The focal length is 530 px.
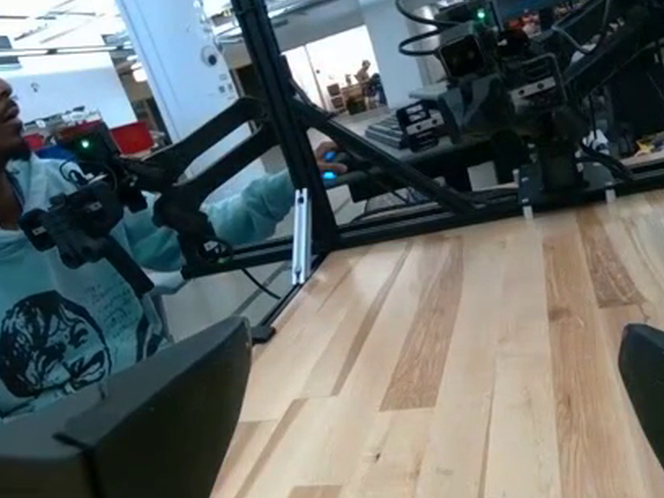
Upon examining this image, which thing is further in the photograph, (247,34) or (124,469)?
(247,34)

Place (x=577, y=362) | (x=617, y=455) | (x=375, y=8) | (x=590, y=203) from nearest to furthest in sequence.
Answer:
(x=617, y=455)
(x=577, y=362)
(x=590, y=203)
(x=375, y=8)

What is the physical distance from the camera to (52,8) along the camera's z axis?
4.126 meters

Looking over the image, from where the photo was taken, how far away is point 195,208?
0.893 m

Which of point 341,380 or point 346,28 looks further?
point 346,28

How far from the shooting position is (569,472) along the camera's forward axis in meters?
0.295

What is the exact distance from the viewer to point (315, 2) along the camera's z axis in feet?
13.216

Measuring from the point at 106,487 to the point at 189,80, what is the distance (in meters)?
3.354

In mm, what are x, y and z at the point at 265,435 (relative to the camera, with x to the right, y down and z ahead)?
(-53, 151, 434)

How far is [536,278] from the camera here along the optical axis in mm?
530

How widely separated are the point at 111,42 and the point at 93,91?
405 millimetres

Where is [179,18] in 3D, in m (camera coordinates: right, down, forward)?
(-0.853, -1.304, 3.095)

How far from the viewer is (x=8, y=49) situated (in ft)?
13.440

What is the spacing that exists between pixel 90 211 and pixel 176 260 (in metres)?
0.275

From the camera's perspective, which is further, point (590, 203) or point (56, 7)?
point (56, 7)

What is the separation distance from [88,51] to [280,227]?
4.052m

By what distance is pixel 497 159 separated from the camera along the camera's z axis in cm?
102.8

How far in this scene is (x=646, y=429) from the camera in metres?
0.093

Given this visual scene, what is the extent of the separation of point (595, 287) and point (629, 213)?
7.53 inches

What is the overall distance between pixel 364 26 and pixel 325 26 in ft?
0.986

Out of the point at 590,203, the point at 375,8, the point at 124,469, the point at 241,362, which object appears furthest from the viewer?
the point at 375,8

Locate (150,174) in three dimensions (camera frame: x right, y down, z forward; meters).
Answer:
(-0.259, -0.107, 0.793)

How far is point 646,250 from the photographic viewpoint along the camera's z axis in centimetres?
50.8
